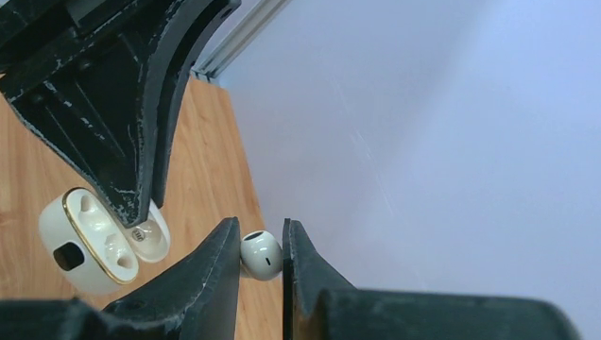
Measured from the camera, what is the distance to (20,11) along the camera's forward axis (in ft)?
0.473

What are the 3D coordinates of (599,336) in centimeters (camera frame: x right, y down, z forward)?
(30.1, 16.9, 42.3)

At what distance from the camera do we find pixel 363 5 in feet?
2.199

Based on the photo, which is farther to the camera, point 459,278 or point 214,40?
point 214,40

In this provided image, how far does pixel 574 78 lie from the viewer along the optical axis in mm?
474

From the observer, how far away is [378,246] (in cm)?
58.7

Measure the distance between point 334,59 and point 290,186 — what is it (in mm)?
226

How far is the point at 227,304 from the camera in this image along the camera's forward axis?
0.101 meters

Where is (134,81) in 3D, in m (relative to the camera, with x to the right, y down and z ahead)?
(-0.069, -0.037, 0.164)

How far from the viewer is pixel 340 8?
0.699m

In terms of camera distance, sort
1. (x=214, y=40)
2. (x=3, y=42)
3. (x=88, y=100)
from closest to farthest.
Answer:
(x=3, y=42), (x=88, y=100), (x=214, y=40)

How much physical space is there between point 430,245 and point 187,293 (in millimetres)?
506

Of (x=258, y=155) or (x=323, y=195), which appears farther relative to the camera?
(x=258, y=155)

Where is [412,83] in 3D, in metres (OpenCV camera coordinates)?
(0.159, -0.123, 0.596)

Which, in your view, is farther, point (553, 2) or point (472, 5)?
point (472, 5)

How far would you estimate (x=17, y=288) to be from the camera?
0.391 m

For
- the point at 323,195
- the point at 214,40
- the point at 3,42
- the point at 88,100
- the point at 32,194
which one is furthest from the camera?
the point at 214,40

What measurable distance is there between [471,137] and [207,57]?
0.561 metres

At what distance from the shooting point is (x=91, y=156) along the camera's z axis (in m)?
0.184

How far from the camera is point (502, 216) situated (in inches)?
19.50

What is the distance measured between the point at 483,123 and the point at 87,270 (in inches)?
19.22

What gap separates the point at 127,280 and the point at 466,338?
0.188 meters

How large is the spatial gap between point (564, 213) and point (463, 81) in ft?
0.662
